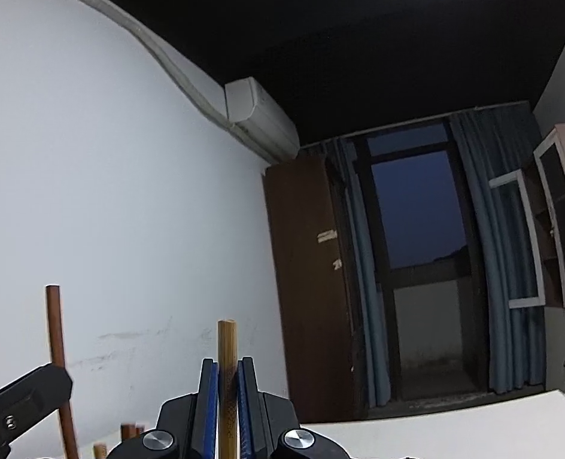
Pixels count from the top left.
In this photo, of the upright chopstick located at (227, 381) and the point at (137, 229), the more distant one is the point at (137, 229).
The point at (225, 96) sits 2.28 m from the camera.
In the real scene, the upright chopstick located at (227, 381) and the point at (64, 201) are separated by 1.05 m, point to point.
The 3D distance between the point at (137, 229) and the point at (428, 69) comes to 2.58 m.
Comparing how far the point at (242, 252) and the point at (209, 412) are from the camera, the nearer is the point at (209, 412).
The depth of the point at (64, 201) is 0.95 m.
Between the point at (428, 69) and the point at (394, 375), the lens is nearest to the point at (428, 69).
